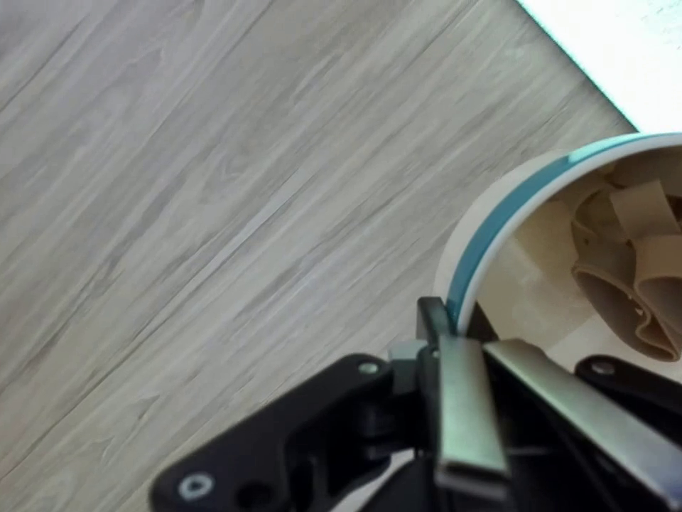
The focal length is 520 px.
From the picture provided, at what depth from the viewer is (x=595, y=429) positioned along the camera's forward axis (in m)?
0.089

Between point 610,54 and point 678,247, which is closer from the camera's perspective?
point 678,247

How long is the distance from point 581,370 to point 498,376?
0.020 metres

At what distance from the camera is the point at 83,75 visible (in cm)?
74.0

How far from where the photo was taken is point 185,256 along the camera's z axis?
2.440 feet

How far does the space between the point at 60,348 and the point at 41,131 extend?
31.4 centimetres

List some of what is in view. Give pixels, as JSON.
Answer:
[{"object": "white bowl", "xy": [538, 299]}]

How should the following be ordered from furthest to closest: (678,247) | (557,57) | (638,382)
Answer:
(557,57) → (678,247) → (638,382)

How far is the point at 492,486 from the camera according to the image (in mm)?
71

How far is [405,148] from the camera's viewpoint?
2.268 feet

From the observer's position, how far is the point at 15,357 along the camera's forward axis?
31.18 inches

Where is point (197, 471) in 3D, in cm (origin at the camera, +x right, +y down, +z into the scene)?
(-2.2, 3.3, 8.0)

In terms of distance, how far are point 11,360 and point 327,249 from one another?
1.664 feet

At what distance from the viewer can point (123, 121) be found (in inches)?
29.07

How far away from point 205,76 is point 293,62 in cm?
12.3

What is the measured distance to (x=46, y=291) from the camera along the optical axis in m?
0.776

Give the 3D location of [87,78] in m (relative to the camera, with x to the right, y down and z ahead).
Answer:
(-0.353, -0.248, 0.740)

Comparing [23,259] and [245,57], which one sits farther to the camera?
[23,259]
